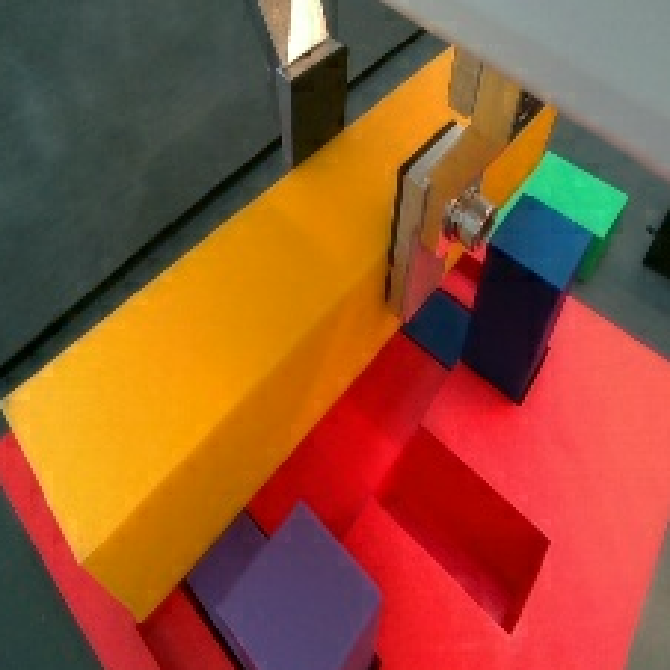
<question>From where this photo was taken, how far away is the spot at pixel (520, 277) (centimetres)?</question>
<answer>17.6 cm.</answer>
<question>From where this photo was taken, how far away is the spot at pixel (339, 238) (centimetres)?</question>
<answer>12.7 cm.</answer>
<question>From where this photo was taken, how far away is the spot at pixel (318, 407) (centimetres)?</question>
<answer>13.6 cm.</answer>
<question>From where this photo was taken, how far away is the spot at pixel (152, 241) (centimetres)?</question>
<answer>34.3 cm.</answer>
